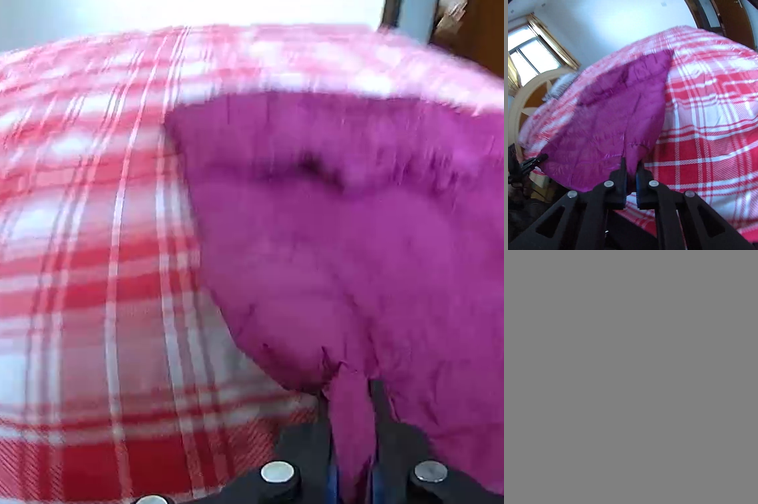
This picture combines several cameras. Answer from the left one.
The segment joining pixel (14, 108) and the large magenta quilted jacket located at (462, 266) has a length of 699 mm.
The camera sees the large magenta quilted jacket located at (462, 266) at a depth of 242 mm.
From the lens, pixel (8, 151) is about 449 mm away.
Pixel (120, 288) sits 257 mm from the camera.
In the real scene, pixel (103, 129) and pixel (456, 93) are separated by 596 mm, point to point.
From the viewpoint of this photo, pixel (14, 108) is 586 mm away.
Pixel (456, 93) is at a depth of 647 mm.
